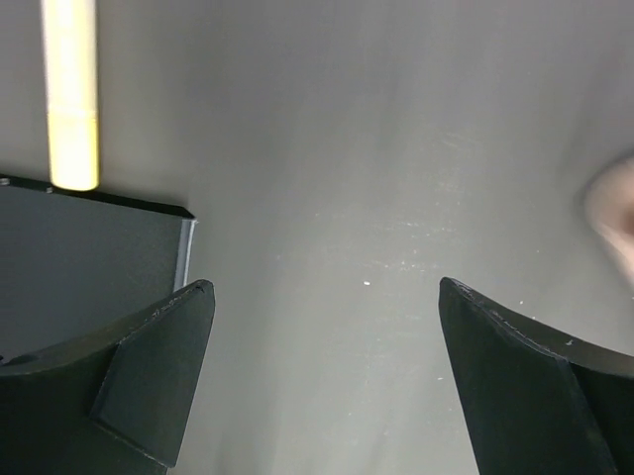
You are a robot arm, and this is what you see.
tool tip to the yellow strip ... 173 mm
remaining stroke from fingertips to the peach t-shirt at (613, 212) ... 119 mm
